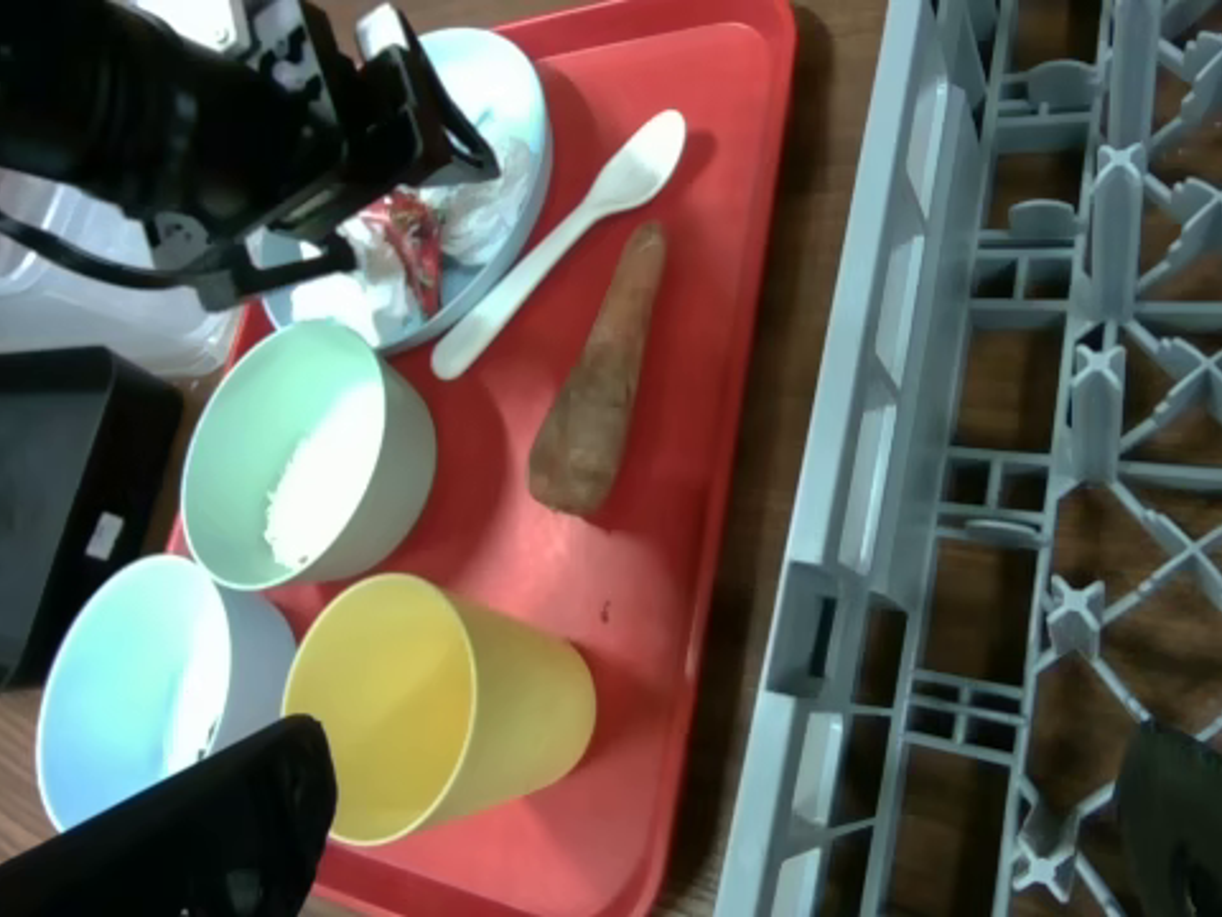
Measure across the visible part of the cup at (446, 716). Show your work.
Actual size ≈ 7.6 cm
Edge pixels: (393, 573), (483, 812)
Size in the image = √((483 − 393)² + (812 − 573)²) = 255 px
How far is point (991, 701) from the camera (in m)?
0.245
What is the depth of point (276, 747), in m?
0.083
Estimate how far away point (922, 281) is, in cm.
23.6
